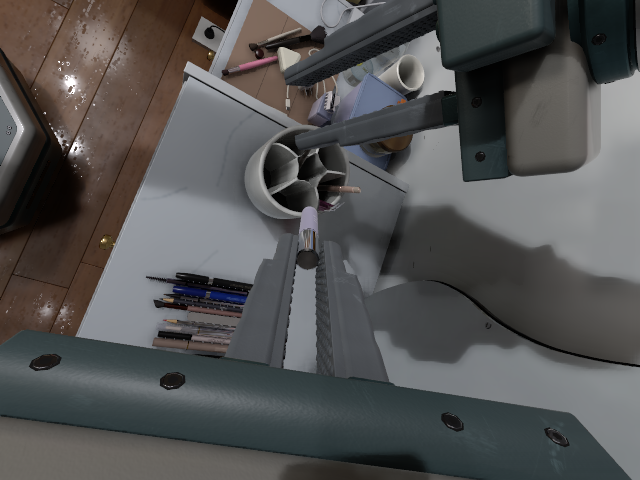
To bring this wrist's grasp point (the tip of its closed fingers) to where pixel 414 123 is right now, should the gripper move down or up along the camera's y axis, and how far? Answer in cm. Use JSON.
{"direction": "up", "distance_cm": 7.4}

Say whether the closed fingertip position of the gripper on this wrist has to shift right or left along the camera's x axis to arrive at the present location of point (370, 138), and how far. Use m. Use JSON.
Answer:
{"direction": "right", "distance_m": 0.039}

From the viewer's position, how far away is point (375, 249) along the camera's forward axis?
563 mm

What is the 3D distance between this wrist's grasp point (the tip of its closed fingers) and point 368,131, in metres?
0.086

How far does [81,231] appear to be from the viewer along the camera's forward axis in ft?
3.327

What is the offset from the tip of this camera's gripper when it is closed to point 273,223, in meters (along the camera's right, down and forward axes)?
(-0.060, -0.034, 0.280)

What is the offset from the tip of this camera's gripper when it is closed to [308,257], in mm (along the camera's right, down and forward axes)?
(1, 1, -7)

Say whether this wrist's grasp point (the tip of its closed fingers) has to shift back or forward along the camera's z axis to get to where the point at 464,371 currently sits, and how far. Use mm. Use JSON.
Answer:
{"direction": "forward", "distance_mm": 122}

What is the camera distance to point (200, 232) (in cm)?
44.7

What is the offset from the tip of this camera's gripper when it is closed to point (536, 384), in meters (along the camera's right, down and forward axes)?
(0.183, 0.108, 0.063)

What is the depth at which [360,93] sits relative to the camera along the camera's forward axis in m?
0.641

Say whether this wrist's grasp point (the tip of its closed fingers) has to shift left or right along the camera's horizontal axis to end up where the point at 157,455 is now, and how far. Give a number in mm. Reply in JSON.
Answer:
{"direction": "left", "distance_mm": 17}

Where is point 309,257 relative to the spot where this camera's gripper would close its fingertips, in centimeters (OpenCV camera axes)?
(0.1, 0.1, -0.7)

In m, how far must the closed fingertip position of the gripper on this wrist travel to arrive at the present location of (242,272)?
0.285

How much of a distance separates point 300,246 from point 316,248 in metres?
0.010

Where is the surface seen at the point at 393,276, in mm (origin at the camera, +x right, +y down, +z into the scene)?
(121, 60, 550)

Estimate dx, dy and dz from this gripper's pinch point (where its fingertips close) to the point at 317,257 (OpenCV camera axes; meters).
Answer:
(0.006, 0.001, -0.007)

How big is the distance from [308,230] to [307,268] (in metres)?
0.039

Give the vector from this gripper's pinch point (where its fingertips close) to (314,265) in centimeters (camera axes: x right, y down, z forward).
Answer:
(0.4, 0.6, -0.5)
